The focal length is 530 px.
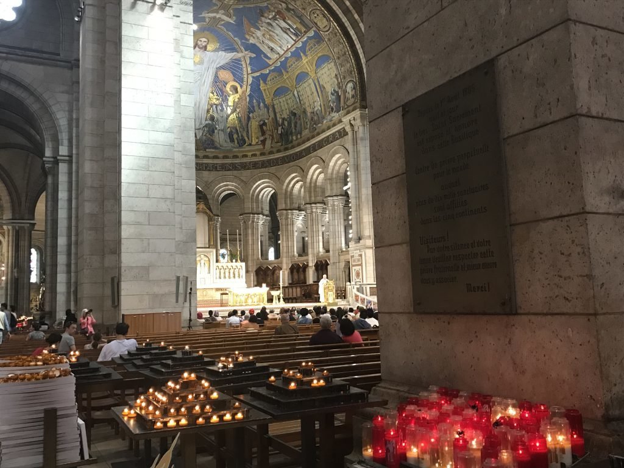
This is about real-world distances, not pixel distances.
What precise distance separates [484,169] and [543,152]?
1.06 feet

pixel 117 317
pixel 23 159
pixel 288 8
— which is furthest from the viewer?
pixel 23 159

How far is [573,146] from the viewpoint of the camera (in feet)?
7.64

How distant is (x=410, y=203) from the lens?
3191 mm

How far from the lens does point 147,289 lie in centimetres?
1063

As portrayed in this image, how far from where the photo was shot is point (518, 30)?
8.54ft

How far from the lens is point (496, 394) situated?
268cm

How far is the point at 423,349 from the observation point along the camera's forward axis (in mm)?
3164

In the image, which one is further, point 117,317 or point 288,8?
point 288,8

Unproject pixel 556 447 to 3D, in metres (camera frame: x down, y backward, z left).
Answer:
(0.81, -2.01, -0.92)

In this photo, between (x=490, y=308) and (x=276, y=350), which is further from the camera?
(x=276, y=350)

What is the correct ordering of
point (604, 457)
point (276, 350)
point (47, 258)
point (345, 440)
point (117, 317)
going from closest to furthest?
point (604, 457), point (345, 440), point (276, 350), point (117, 317), point (47, 258)

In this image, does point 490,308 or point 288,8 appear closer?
point 490,308

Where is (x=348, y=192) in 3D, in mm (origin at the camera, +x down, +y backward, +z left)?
(-2558, -33156, -2255)

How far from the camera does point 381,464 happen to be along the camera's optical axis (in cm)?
224

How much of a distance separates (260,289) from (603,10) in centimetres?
2337

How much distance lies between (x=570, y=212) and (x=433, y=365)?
1.20 metres

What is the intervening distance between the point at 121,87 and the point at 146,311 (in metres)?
4.64

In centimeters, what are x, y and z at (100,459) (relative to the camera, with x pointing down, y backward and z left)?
(188, -446, 177)

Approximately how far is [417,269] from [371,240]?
69.8ft

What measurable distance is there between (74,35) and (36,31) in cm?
128

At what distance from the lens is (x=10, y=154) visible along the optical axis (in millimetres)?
30625

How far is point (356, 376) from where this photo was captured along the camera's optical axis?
4598 millimetres
